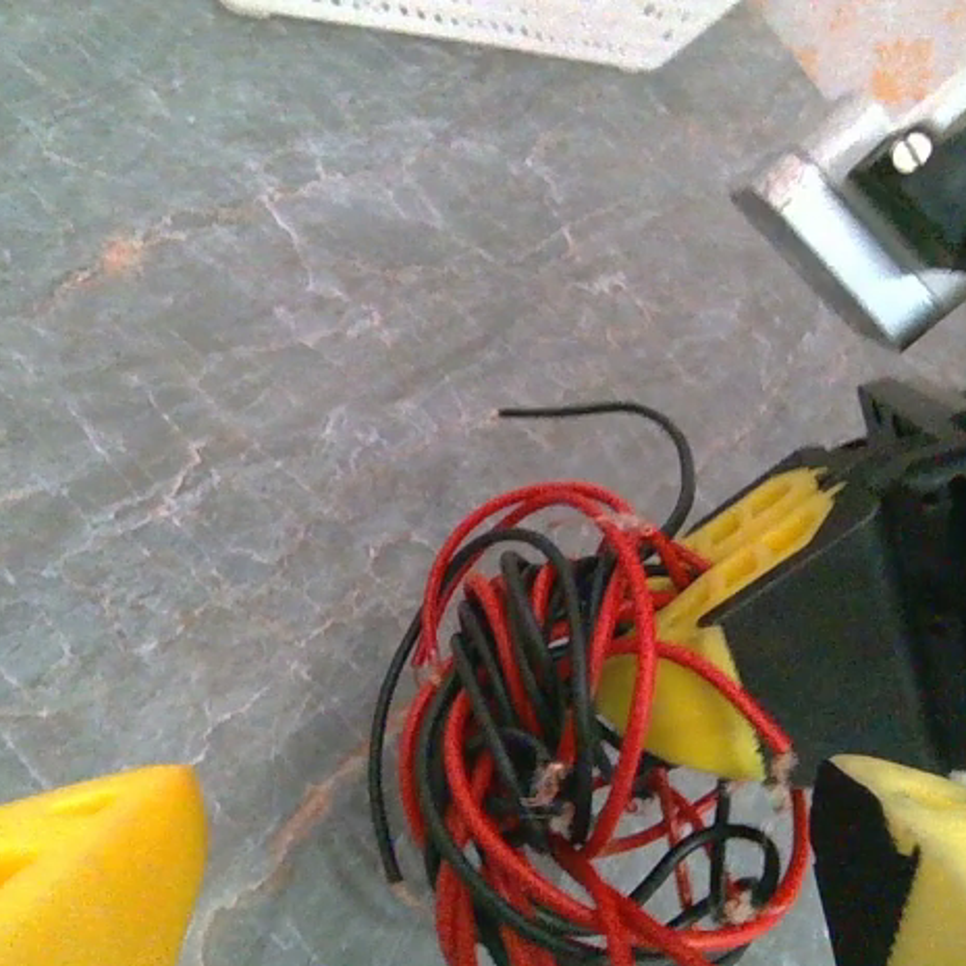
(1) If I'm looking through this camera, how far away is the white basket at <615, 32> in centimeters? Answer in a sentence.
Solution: The white basket at <615, 32> is at a depth of 43.0 centimeters.
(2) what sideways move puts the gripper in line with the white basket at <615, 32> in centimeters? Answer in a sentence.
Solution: The lateral shift required before the jaws line up with the white basket at <615, 32> is 5.8 centimeters to the right.
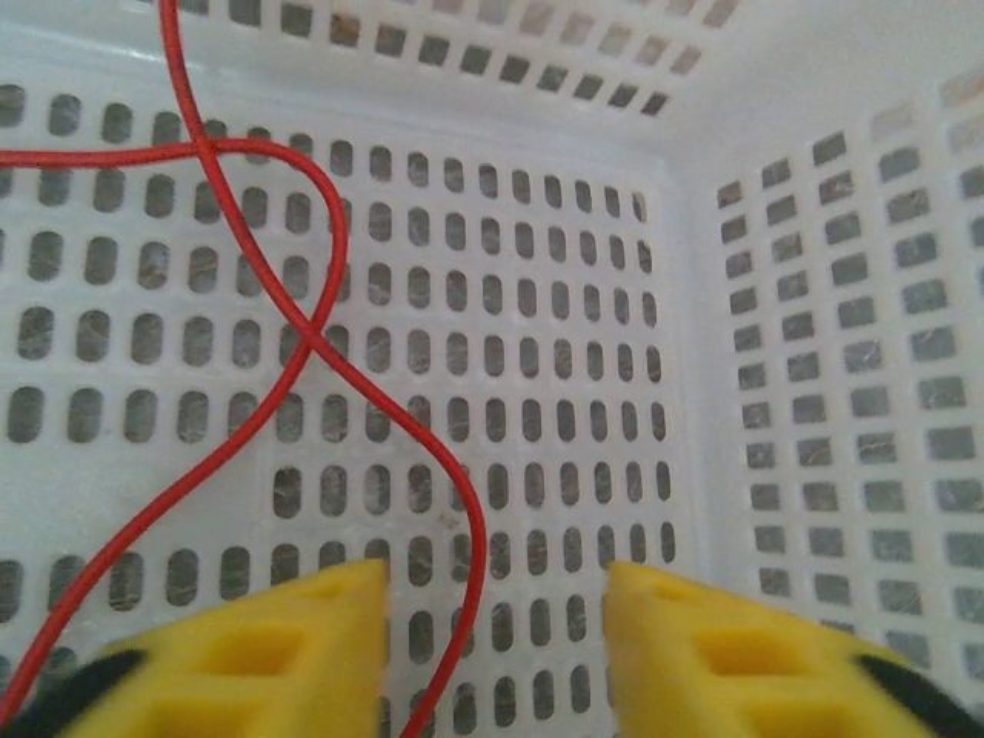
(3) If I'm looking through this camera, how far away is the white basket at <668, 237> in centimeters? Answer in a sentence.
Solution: The white basket at <668, 237> is at a depth of 17.3 centimeters.
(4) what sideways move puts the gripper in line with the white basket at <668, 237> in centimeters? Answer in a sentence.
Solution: The lateral shift required before the jaws line up with the white basket at <668, 237> is 4.9 centimeters to the right.
